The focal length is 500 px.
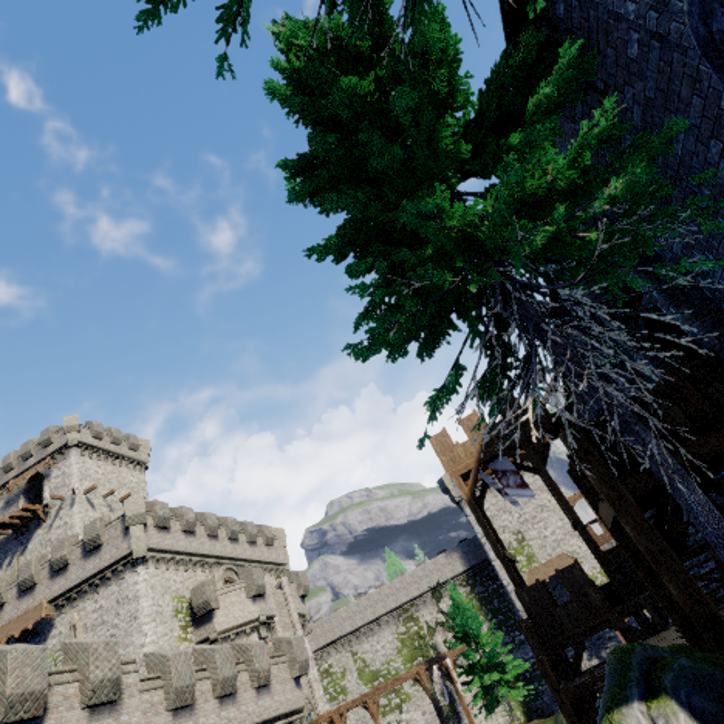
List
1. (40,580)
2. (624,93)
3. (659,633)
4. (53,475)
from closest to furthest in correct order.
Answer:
(624,93), (659,633), (40,580), (53,475)

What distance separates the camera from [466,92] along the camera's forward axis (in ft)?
22.7

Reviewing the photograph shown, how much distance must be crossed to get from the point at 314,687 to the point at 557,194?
1606 inches

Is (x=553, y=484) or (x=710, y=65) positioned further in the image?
(x=553, y=484)

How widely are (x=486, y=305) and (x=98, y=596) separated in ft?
120

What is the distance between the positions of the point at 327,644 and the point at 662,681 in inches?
2499

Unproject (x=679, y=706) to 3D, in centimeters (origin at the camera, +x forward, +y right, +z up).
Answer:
(548, 311, -334)

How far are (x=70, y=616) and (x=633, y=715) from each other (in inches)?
1527

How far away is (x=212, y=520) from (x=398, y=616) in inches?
1145

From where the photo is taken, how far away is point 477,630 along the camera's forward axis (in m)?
38.6

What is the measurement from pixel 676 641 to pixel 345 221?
15.9m

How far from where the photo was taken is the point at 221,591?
1422 inches

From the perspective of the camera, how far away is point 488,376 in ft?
25.1

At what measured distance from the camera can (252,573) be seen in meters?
37.1

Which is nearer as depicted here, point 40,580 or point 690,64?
point 690,64

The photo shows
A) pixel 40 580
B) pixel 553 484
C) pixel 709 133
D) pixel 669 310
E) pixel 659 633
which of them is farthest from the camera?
pixel 40 580

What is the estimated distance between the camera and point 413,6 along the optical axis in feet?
16.9

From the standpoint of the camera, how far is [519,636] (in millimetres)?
55493

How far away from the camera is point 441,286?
7525 millimetres

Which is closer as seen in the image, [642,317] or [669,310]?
[669,310]

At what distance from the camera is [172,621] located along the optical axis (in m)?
33.9

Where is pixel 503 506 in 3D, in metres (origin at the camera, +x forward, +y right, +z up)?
(57.57, 15.36, -15.46)

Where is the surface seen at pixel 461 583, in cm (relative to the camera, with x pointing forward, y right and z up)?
(5914, 1090, -2432)
